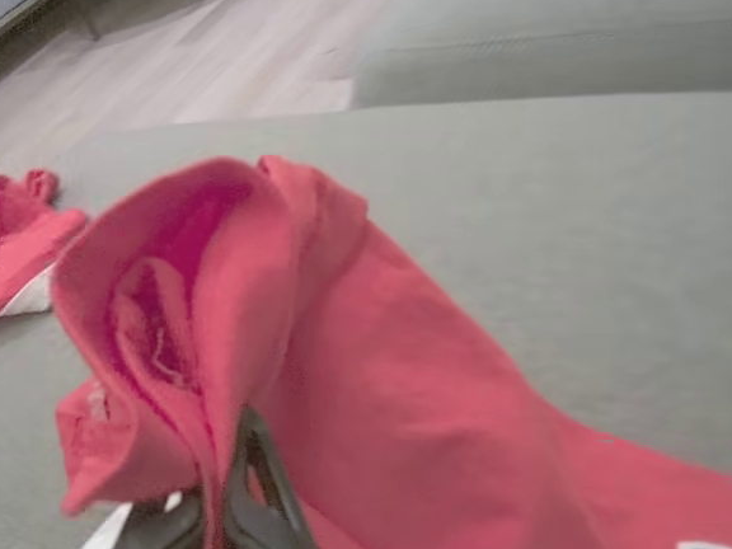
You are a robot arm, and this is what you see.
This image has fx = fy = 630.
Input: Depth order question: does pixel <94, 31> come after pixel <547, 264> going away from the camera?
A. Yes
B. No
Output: A
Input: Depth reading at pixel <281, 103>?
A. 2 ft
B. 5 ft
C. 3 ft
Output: B
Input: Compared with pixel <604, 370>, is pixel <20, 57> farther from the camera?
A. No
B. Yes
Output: B
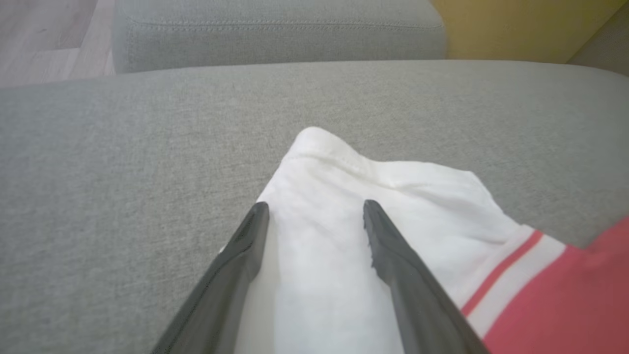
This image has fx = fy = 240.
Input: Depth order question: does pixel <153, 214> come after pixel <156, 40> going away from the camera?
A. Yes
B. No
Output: B
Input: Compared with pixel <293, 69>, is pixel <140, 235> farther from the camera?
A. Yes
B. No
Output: B
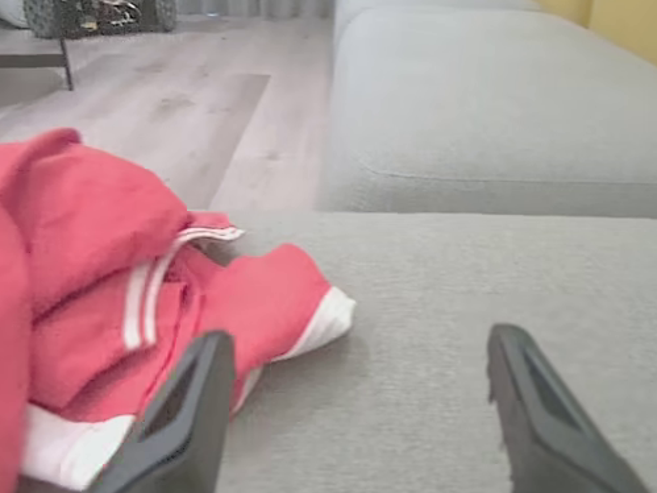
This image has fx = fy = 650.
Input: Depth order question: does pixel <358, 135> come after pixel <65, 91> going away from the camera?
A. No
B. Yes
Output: A
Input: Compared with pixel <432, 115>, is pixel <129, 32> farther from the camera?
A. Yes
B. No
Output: A
